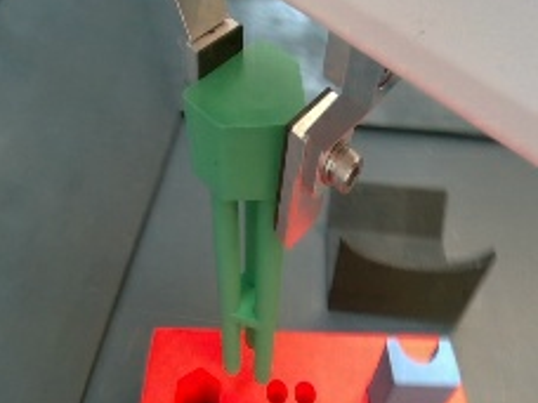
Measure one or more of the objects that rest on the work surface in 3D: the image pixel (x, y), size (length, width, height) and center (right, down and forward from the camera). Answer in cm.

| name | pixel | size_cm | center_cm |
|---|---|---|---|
| dark gray curved block | [385, 250] | [12.0, 10.4, 6.8] | [12.0, 3.8, 37.0] |

